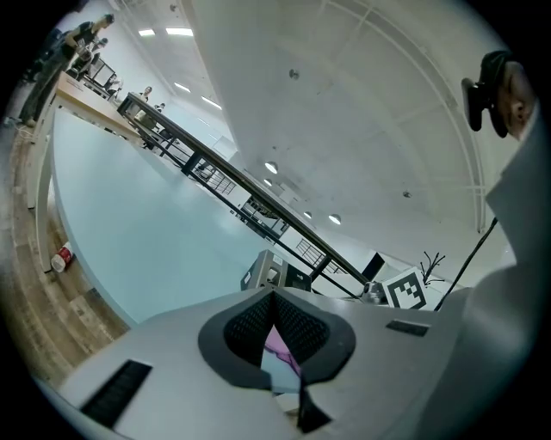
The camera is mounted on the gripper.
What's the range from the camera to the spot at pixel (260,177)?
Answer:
approx. 7.08 m
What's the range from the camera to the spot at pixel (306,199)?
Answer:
approx. 6.04 m
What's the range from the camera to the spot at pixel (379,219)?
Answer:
approx. 3.55 m
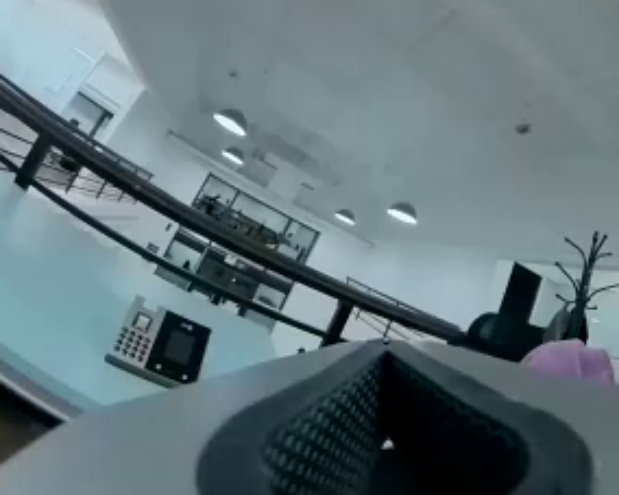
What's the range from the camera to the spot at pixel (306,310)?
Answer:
approx. 8.05 m
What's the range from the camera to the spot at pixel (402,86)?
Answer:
approx. 3.38 m
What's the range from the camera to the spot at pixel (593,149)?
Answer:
approx. 2.62 m
